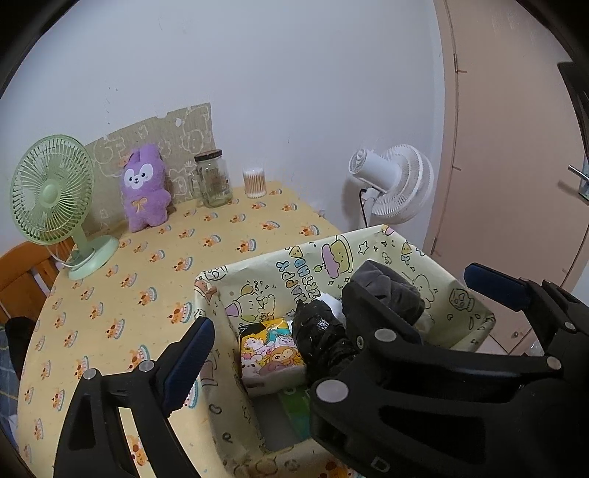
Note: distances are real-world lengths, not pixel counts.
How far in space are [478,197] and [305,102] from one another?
2.813ft

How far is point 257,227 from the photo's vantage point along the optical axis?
0.436 metres

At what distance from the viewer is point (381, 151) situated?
2.648 ft

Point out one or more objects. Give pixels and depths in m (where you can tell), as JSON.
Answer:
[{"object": "cotton-swab tub", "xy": [255, 182], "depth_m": 0.553}, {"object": "glass jar", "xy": [214, 180]}, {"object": "green desk fan", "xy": [52, 191]}, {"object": "purple plush", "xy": [144, 188], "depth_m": 0.446}, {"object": "yellow cartoon-print box", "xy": [280, 272], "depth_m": 0.198}, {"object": "cartoon tissue pack", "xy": [271, 349], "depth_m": 0.174}]

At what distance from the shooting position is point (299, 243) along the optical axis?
383mm

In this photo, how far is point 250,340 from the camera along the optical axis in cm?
19.2

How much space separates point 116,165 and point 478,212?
55.30 inches

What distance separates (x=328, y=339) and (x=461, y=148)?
1122 millimetres

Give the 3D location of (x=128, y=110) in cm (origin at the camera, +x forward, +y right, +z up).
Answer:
(38.5, -45.8, 39.8)

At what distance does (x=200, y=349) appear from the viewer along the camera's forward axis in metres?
0.089

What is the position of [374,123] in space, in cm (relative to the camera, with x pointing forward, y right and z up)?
(72.5, 29.5, 51.3)

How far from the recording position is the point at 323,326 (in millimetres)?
165

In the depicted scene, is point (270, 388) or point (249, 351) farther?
point (249, 351)

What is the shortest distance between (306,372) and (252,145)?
2.084 ft

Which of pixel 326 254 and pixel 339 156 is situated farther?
pixel 339 156

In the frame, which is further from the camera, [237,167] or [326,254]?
[237,167]

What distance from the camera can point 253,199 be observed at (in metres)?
0.566

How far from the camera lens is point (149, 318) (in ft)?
0.852
